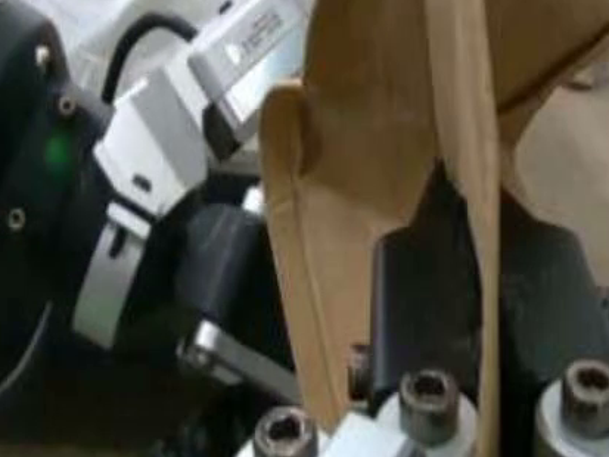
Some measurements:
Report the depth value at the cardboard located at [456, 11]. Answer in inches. 4.3 in
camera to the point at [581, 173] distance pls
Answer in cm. 168.2 cm
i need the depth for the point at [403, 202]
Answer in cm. 15.0 cm
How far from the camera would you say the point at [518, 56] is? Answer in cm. 12.9 cm
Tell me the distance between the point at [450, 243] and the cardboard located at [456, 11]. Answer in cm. 2.8 cm
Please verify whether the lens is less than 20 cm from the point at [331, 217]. yep
